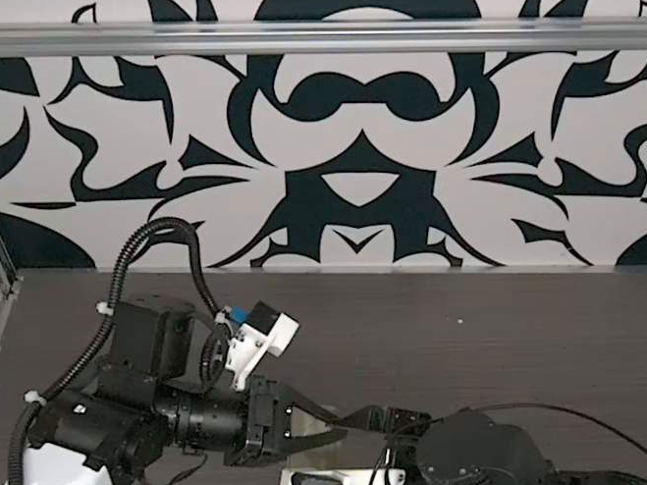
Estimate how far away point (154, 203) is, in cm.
118.0
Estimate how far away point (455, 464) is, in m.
0.452
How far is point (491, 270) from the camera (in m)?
1.275
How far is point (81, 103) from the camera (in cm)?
103.5
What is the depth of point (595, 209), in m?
1.196
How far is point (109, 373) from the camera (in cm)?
59.7
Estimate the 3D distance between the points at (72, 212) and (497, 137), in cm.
66.7
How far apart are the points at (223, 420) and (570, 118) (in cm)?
73.2
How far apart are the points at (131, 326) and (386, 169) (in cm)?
63.6
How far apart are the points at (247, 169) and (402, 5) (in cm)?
32.8
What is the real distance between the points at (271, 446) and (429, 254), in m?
0.704
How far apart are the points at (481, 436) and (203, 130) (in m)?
0.775
